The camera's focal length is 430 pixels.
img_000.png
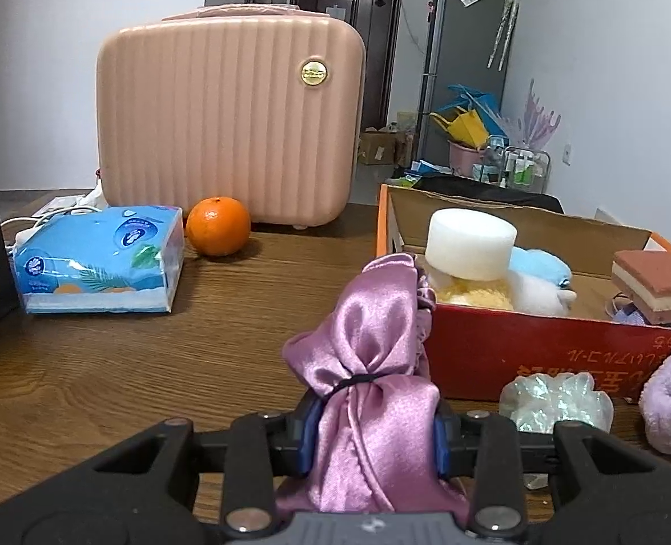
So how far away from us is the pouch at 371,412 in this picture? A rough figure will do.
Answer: 5 inches
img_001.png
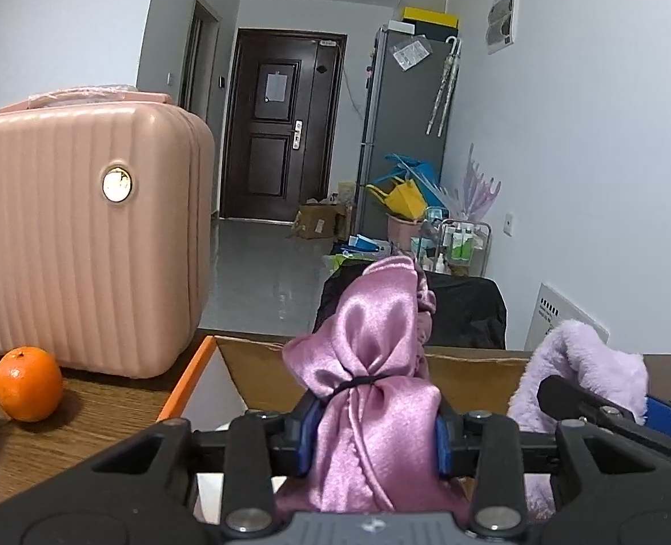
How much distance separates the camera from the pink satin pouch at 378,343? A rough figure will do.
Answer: 5 inches
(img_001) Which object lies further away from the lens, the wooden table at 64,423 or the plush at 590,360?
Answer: the wooden table
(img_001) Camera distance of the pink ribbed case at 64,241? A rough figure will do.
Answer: 11 inches
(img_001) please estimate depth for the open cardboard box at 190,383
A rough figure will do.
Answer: 10 inches
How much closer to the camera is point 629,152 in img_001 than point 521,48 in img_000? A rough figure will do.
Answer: 52 inches
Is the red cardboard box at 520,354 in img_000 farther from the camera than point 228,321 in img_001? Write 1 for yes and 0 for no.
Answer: 0
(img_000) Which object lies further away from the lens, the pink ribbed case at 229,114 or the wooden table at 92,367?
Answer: the pink ribbed case
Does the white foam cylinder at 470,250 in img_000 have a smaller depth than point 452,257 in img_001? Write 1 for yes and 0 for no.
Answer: 1
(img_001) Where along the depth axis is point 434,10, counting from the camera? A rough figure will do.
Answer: 117 inches
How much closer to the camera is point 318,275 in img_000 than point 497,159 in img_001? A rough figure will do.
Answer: 57 inches
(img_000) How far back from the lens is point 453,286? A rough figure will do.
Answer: 11 inches
